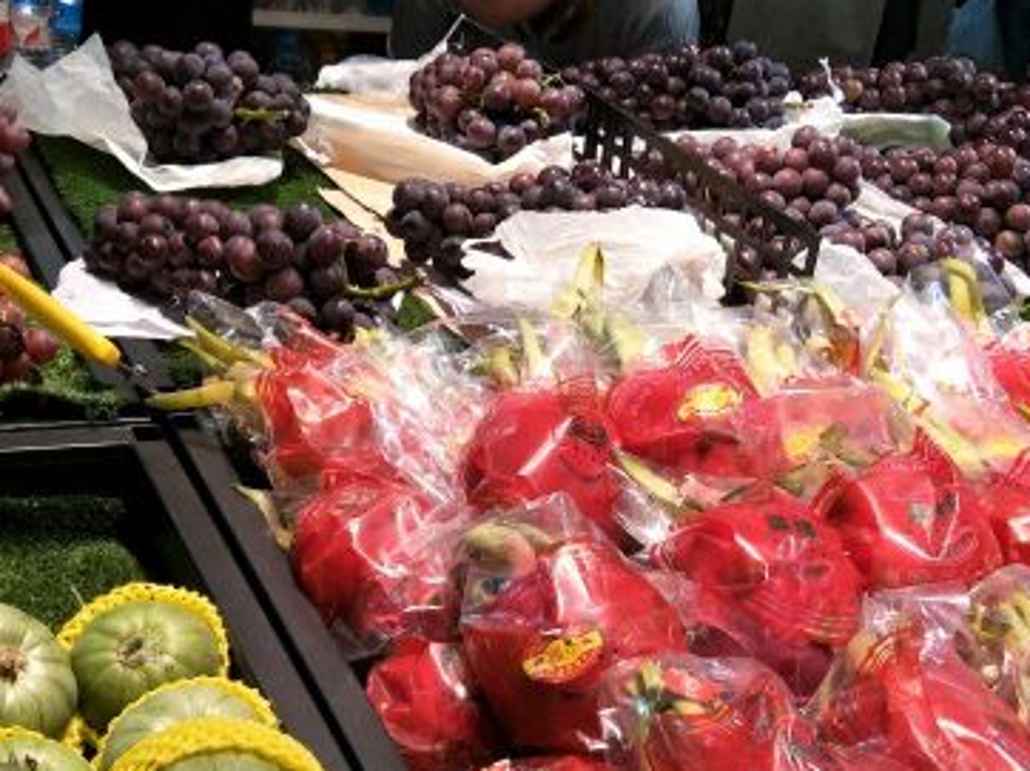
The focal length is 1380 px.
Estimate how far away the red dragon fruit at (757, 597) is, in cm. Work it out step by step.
Edge pixels: (672, 530), (827, 670)
Real size ~ 10.1 cm
Apparent size = sqrt((827 - 672)**2 + (670 - 530)**2) = 209 px
Depth = focal length * real size / apparent size = 1380 * 10.1 / 209 = 66.7 cm
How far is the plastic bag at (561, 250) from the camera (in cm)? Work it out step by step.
Edge pixels: (464, 266), (724, 251)
Real size ~ 19.7 cm
Apparent size = sqrt((724 - 464)**2 + (266 - 251)**2) = 260 px
Depth = focal length * real size / apparent size = 1380 * 19.7 / 260 = 104.6 cm
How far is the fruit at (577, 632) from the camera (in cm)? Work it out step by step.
Edge pixels: (484, 518), (593, 751)
Real size ~ 12.4 cm
Apparent size = sqrt((593 - 484)**2 + (751 - 518)**2) = 257 px
Depth = focal length * real size / apparent size = 1380 * 12.4 / 257 = 66.6 cm
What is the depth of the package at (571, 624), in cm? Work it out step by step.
Edge pixels: (486, 516), (593, 751)
Real size ~ 12.4 cm
Apparent size = sqrt((593 - 486)**2 + (751 - 516)**2) = 258 px
Depth = focal length * real size / apparent size = 1380 * 12.4 / 258 = 66.3 cm
